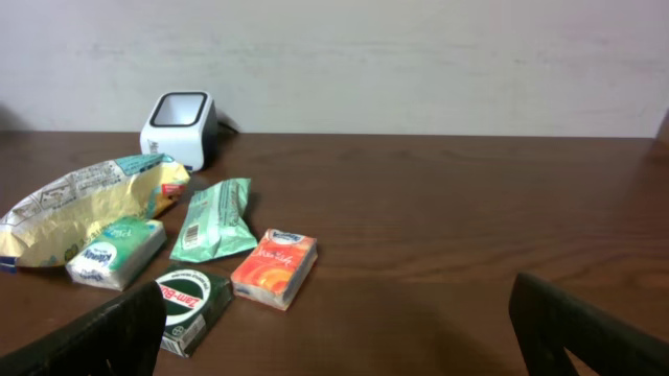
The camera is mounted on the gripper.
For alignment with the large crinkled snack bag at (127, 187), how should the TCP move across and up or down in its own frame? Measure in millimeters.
The alignment correction needed for the large crinkled snack bag at (127, 187) in the end effector's frame is 217 mm to the left and 77 mm down.

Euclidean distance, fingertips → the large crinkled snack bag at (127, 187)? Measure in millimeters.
The fingertips are 339 mm from the large crinkled snack bag at (127, 187).

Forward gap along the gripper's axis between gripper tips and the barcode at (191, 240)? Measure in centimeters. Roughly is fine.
Roughly 20 cm ahead of the tips.

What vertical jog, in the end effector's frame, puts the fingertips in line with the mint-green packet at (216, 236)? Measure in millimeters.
The up/down move of the end effector in its own frame that lines it up with the mint-green packet at (216, 236) is 109 mm down.

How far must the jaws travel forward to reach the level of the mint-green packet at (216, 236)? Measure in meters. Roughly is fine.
0.21 m in the pointing direction.

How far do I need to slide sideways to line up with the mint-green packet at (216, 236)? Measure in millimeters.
Probably 112 mm to the left.

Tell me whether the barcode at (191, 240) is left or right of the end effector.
I'm going with left.

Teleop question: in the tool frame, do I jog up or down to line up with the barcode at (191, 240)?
For pointing at the barcode at (191, 240), the required vertical shift in the gripper's own frame is down.

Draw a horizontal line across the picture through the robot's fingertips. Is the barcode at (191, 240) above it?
Yes.

